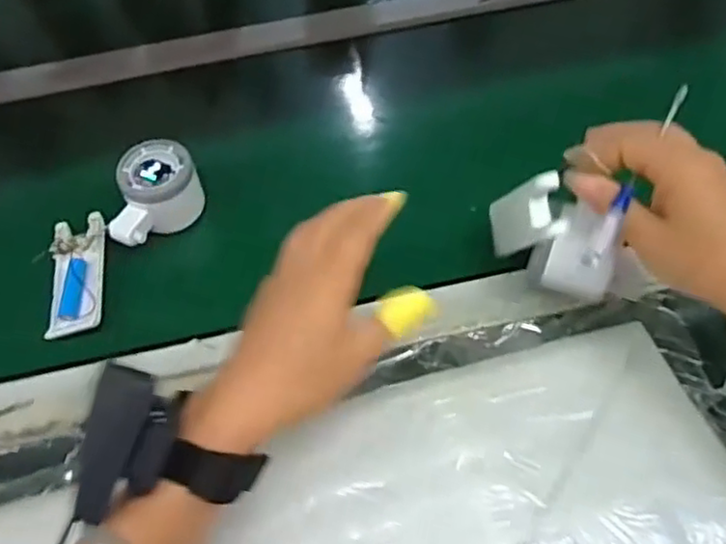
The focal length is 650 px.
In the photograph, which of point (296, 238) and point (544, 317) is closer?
point (296, 238)

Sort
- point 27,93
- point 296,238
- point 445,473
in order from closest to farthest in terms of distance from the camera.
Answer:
point 296,238 → point 445,473 → point 27,93

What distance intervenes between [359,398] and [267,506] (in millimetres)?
89

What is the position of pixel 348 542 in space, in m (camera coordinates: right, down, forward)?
(-0.009, 0.163, 0.394)

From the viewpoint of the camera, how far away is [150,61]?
2.109ft

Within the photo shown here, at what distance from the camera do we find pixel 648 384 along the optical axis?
0.444 m

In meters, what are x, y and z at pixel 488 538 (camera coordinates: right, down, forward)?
(0.075, 0.160, 0.395)

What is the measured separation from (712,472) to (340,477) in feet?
0.751

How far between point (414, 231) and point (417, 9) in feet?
0.947

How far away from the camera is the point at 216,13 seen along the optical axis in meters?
0.795

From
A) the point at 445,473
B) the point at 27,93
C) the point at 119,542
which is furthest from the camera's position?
the point at 27,93

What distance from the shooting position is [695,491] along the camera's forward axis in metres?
0.402

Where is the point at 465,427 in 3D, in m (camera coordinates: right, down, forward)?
(0.067, 0.101, 0.428)

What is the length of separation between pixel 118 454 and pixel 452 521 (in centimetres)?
20.5

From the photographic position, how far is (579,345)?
1.510ft

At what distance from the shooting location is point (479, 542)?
1.293 ft

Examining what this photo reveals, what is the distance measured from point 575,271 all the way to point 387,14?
36.8 cm

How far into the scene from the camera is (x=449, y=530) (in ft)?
1.300

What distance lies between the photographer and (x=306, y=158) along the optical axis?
2.848 ft

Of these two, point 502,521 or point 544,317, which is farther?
point 544,317

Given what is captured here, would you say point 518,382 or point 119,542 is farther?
point 518,382

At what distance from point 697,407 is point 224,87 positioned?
676 millimetres

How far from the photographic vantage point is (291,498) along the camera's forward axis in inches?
15.84
